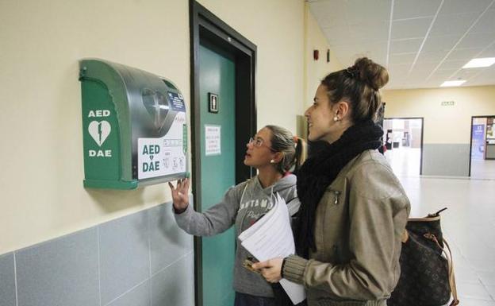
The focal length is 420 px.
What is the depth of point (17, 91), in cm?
118.9
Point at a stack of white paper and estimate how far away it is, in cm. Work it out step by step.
Pixel: (274, 242)
Endpoints: (265, 214), (294, 304)
Apparent size = √((294 - 265)² + (304 - 214)²) = 95 px
Physical size ≈ 30.6 cm
Distance from the camera = focal length · physical size / apparent size = 420 · 30.6 / 95 = 135.3 cm
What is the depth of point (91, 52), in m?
1.419
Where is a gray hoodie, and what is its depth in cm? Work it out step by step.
Pixel: (241, 222)
Endpoints: (233, 285), (259, 180)
Apparent size = √((259 - 233)² + (285 - 180)²) = 108 px
Physical size ≈ 46.7 cm
Distance from the camera = focal length · physical size / apparent size = 420 · 46.7 / 108 = 181.6 cm
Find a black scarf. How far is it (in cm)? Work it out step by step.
Pixel: (327, 174)
Endpoints: (297, 252), (368, 120)
Apparent size = √((368 - 297)² + (252 - 120)²) = 150 px
Physical size ≈ 51.1 cm
Distance from the camera = focal length · physical size / apparent size = 420 · 51.1 / 150 = 143.1 cm
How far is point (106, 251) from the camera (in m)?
1.483
